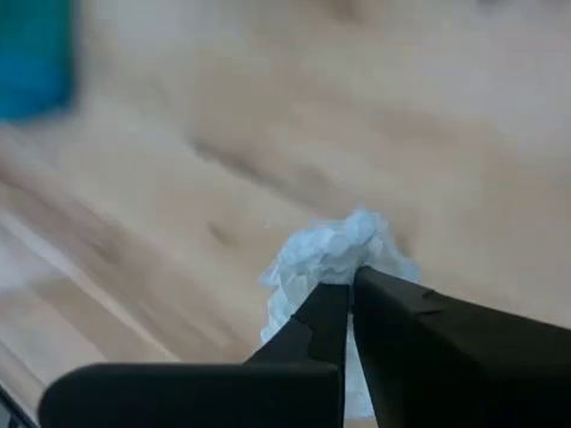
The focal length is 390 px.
How long would a straight line from the spot at <76, 200> to the spot at <156, 315> be in centimeters? Number only. -> 15.1
Camera-to-spot at <300, 199> range in centimeters? Number only. -> 28.1
From the camera's point of view, is the spot at <4, 256> or the spot at <76, 200> farther away? -> spot at <4, 256>
